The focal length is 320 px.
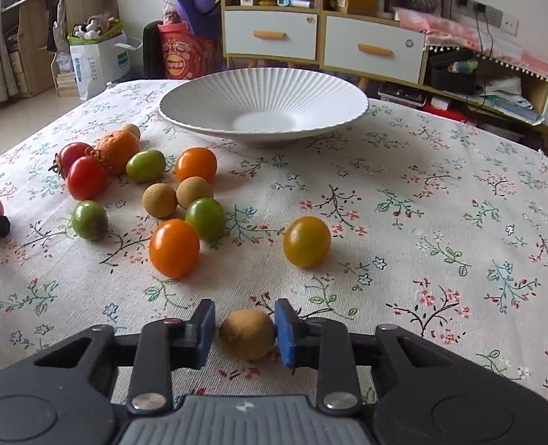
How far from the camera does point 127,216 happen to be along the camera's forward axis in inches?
8.91

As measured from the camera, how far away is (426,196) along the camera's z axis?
0.858 ft

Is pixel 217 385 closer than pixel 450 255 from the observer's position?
Yes

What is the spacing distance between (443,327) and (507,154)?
32.0cm

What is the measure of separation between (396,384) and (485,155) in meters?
0.379

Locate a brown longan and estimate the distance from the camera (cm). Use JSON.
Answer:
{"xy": [248, 334], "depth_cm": 13.7}

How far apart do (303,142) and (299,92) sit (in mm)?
91

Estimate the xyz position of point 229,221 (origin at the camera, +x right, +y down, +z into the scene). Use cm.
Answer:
(-3.1, -0.1, 22.4)

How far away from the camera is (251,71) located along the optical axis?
1.266 feet

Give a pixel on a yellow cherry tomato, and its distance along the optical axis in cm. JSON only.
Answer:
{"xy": [306, 241], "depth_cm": 18.8}

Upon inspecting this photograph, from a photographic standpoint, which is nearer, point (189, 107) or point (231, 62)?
point (189, 107)

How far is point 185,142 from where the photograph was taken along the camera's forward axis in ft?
1.010

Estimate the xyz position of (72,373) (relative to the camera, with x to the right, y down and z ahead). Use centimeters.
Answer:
(-4.4, 3.4, 5.6)

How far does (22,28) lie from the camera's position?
4.312 ft

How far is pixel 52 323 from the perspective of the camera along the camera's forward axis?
0.496 ft

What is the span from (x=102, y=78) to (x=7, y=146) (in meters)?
0.585

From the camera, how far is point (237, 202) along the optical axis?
0.786 feet

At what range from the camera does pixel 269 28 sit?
1.058 metres

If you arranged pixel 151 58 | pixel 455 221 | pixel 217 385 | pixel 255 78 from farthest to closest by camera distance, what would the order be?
pixel 151 58
pixel 255 78
pixel 455 221
pixel 217 385
